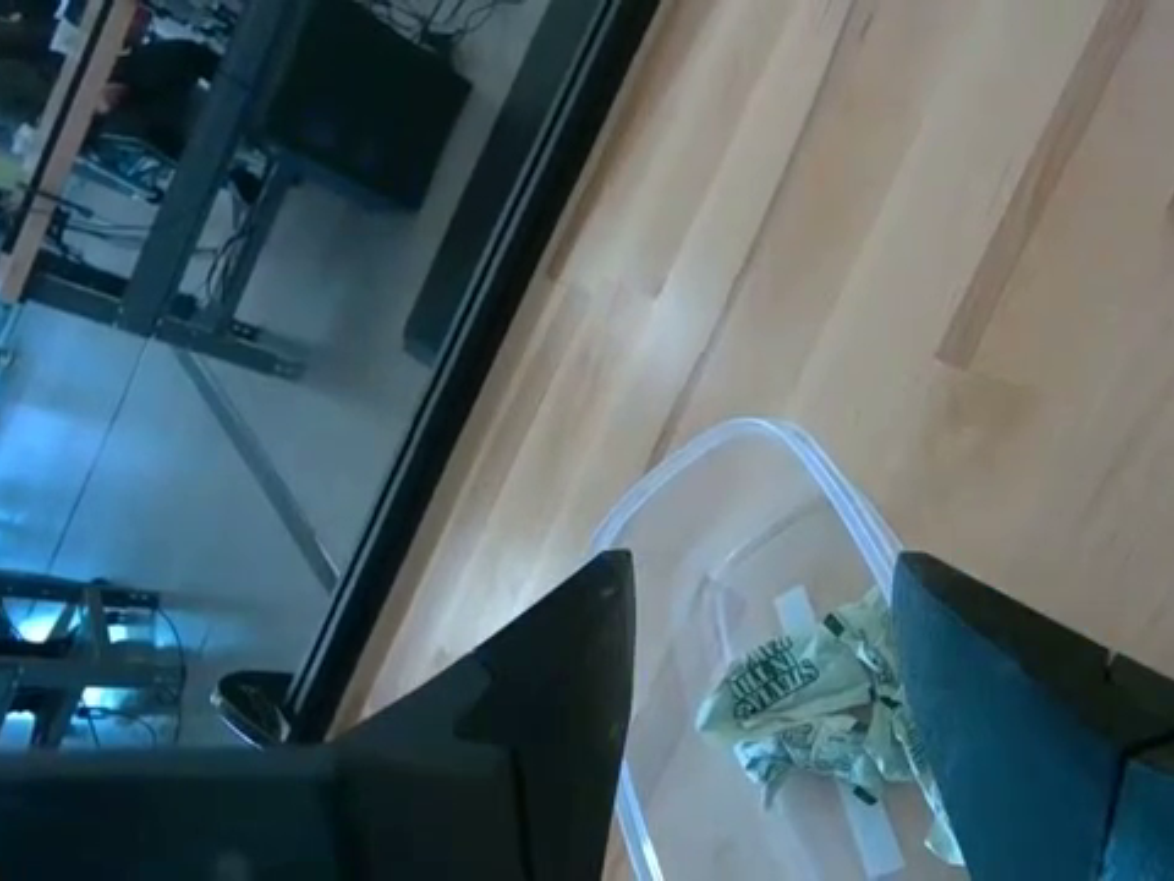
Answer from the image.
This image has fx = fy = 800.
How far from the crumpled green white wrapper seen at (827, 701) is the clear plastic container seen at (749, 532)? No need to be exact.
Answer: 7 centimetres
